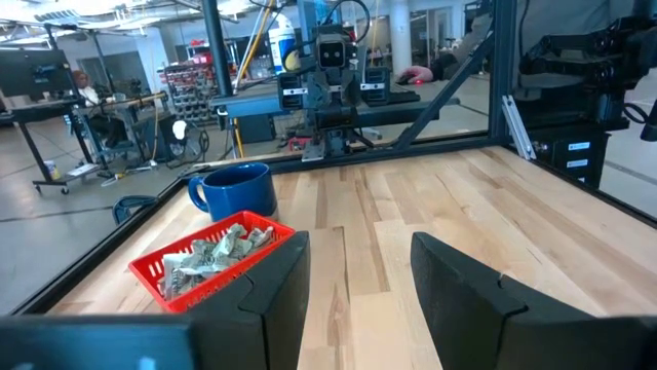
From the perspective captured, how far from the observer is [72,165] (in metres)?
3.323

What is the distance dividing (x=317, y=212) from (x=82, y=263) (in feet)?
0.941

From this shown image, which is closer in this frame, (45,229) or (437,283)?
(437,283)

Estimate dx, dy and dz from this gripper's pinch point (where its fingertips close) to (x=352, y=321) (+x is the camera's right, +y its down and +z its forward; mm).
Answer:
(7, 87, 156)

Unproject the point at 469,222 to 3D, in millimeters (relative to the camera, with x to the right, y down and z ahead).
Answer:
(149, 37, 358)

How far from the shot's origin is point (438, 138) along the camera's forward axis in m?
0.626

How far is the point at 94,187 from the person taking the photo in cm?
285.2

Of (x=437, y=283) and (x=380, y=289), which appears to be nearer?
(x=437, y=283)

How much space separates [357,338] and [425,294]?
179 millimetres

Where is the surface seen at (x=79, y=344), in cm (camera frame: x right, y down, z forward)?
(-2.7, 1.7, 3.5)

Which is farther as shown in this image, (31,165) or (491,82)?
(31,165)

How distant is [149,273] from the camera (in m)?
0.358

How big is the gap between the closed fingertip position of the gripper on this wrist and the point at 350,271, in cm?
21.6

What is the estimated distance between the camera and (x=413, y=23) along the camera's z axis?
9.120 ft

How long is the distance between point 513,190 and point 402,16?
109.46 inches

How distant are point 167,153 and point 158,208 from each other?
10.099 feet

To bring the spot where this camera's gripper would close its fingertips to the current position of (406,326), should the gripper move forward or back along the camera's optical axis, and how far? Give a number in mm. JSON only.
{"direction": "forward", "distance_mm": 144}

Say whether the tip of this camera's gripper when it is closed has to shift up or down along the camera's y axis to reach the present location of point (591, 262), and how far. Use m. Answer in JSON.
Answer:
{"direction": "down", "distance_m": 0.045}

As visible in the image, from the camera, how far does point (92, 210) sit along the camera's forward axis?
244.2 centimetres

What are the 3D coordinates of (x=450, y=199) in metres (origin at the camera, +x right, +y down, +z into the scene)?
(0.144, 0.014, 0.404)

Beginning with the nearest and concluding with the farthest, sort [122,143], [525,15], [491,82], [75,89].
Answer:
1. [491,82]
2. [525,15]
3. [75,89]
4. [122,143]

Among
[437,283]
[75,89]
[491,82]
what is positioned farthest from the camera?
[75,89]

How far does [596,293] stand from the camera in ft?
0.838

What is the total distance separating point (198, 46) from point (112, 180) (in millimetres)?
1517

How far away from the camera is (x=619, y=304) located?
244 mm

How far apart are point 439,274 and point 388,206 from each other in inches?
12.98

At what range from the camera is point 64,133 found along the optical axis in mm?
3472
